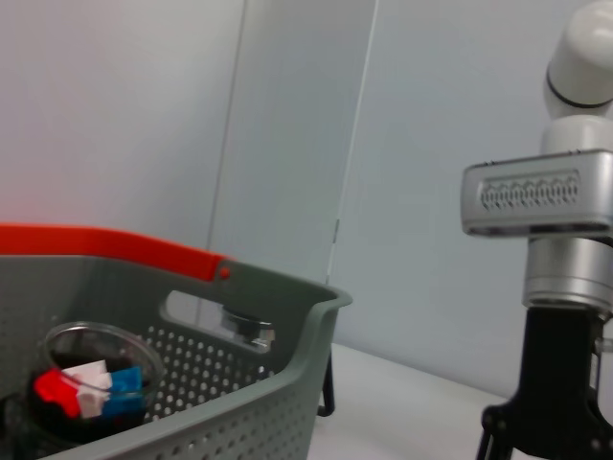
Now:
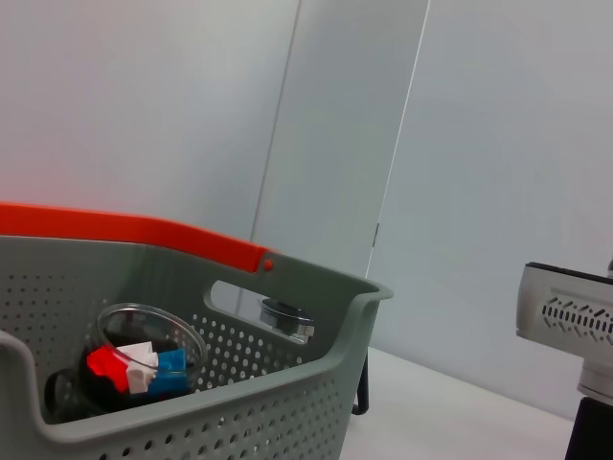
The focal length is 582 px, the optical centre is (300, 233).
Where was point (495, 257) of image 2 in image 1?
[453, 249]
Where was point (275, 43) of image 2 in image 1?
[224, 42]
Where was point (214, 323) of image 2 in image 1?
[171, 335]
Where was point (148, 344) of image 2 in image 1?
[101, 363]
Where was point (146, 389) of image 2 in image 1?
[99, 413]
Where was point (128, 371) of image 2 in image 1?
[79, 395]
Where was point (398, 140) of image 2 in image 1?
[354, 136]
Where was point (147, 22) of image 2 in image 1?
[86, 24]
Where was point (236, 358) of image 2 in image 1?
[196, 370]
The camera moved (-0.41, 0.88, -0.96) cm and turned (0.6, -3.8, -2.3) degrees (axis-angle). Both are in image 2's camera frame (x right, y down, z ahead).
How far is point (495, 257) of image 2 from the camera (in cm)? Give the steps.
In image 1: (453, 249)
Lens distortion: small
With the camera's turn undone = (453, 249) rotated by (-0.6, 3.8, 2.3) degrees = (494, 263)
Disparity in y = 263 − 257 = 6 px, too small to triangulate
Estimated depth ≈ 90.1 cm
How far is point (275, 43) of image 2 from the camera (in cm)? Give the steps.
In image 1: (224, 42)
Lens distortion: small
With the camera's turn undone = (224, 42) rotated by (-0.6, 3.8, 2.3) degrees = (271, 48)
Disparity in y = 48 − 43 = 5 px, too small to triangulate
Estimated depth ≈ 64.0 cm
